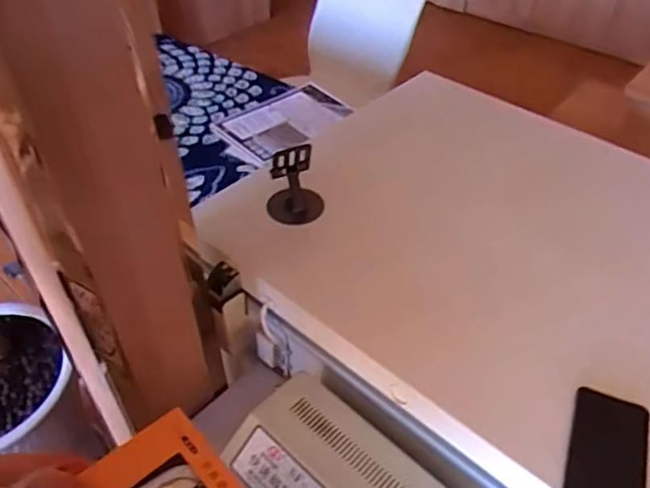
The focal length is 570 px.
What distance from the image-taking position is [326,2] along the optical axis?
71.99 inches

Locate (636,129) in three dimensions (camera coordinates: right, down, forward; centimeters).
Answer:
(76.0, -27.9, 138.5)

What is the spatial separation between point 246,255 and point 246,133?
17.34 inches

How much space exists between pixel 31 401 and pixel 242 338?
1.594 ft

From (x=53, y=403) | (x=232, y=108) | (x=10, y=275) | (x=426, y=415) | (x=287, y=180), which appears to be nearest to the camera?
(x=426, y=415)

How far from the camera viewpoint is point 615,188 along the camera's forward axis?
95.9 cm

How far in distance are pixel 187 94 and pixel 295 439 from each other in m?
0.94

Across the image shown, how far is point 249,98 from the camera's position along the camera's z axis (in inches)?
51.84

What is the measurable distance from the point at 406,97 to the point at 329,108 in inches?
11.03

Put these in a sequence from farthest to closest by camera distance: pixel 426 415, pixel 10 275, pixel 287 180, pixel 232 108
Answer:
1. pixel 10 275
2. pixel 232 108
3. pixel 287 180
4. pixel 426 415

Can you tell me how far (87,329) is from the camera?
29.30 inches

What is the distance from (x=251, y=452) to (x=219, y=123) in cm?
77.6

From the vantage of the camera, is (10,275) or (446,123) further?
(10,275)

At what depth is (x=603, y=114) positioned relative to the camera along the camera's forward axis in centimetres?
177.9

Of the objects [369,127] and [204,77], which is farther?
[204,77]

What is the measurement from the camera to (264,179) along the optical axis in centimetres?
87.0

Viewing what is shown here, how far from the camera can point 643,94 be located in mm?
1354

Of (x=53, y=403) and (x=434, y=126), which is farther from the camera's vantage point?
(x=53, y=403)

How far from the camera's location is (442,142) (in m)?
0.91

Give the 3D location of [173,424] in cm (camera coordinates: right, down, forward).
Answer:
(-12.3, 14.6, 46.2)

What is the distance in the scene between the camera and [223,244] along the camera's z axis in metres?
0.87

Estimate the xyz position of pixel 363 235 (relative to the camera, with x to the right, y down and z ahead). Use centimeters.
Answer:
(6.0, -1.3, 88.6)

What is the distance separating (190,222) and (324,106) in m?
0.53
